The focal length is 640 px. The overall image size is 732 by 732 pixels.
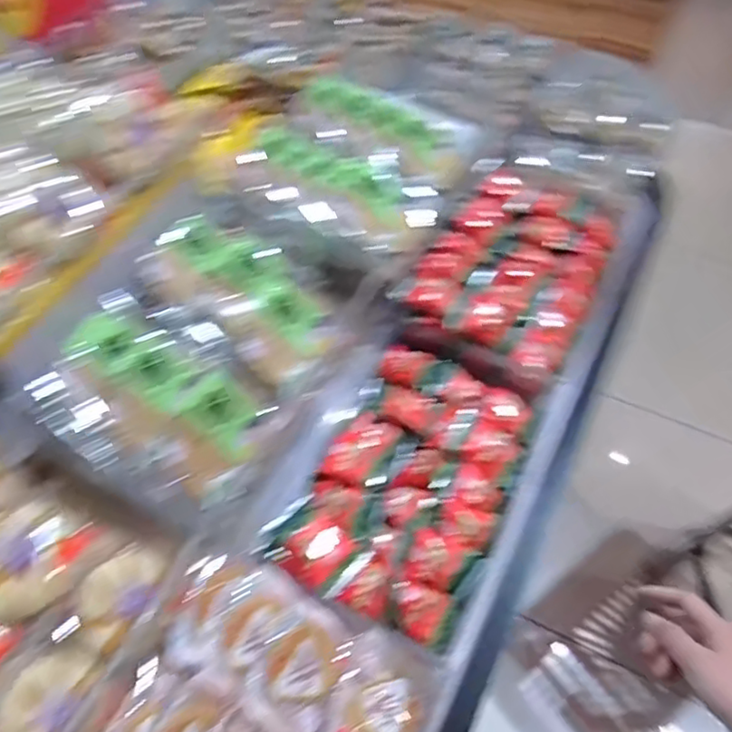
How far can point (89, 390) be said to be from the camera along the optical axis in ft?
1.75

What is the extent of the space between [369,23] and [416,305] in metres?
0.64

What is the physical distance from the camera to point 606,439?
5.862ft

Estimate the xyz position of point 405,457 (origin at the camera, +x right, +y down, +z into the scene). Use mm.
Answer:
(41, 96, 674)

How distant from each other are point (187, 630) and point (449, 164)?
561 millimetres

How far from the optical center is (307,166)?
27.36 inches

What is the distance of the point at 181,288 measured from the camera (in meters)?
0.60

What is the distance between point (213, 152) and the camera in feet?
2.58

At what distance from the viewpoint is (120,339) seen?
1.825 ft

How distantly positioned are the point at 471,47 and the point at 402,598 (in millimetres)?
832

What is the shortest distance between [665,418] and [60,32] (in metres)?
1.57

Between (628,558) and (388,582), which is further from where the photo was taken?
(628,558)

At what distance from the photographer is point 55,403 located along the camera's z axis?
524 mm

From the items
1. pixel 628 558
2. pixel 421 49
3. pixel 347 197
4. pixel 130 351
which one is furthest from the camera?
pixel 628 558

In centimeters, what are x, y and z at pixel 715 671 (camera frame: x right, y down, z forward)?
(26.6, 23.3, 49.1)

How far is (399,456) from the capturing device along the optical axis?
67.6 centimetres

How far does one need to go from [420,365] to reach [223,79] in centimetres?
48.3

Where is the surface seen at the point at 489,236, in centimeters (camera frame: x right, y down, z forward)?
(14.9, -15.6, 77.8)

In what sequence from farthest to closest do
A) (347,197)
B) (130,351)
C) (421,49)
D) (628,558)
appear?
(628,558) > (421,49) > (347,197) > (130,351)

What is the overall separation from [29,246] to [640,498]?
1.69 m

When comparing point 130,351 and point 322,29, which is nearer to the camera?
point 130,351

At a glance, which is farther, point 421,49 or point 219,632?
point 421,49

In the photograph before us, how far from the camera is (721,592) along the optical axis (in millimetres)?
1466
